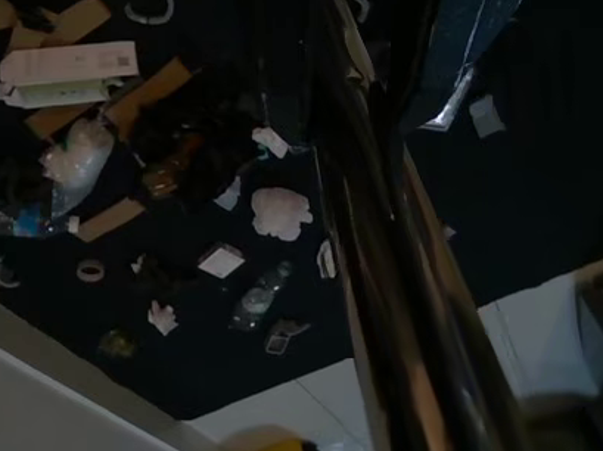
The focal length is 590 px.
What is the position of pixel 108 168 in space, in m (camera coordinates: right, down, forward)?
(-0.285, -0.084, 0.854)

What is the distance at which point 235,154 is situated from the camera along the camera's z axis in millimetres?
790

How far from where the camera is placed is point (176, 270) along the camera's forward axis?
1.036m

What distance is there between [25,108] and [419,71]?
787 mm

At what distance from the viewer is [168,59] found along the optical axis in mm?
752

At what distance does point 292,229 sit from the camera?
3.063 ft

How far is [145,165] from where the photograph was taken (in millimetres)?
791

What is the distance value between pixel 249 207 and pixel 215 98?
225mm

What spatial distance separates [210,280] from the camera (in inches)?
42.17

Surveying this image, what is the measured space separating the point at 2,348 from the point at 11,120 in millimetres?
436

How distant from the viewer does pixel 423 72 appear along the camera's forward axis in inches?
3.11

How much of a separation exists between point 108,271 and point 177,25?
1.552ft

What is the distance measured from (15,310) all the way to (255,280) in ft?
1.409

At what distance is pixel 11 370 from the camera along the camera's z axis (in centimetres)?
101.0

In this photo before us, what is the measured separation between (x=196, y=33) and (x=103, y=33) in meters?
0.113

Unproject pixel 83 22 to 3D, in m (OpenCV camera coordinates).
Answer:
(-0.264, -0.245, 0.692)

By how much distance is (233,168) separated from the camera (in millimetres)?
796

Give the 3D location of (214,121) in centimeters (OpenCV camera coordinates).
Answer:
(-11.9, -14.1, 78.6)
